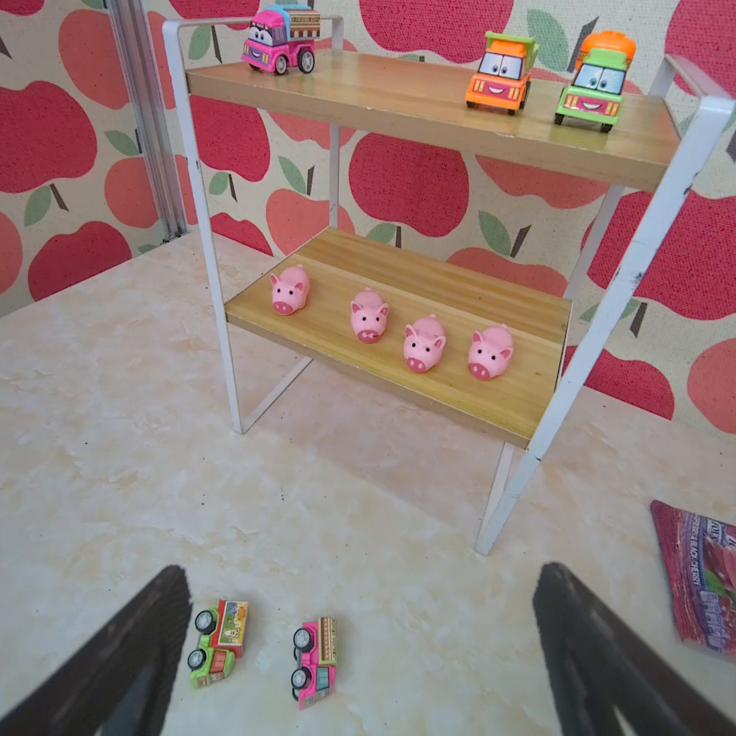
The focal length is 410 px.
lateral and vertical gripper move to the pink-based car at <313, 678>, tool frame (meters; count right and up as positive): -0.032, -0.237
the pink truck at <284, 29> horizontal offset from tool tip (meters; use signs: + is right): -0.045
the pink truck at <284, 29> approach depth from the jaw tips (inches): 10.2
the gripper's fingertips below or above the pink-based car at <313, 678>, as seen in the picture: above
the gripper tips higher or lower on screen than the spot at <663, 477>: lower
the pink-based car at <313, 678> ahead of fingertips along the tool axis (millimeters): 100
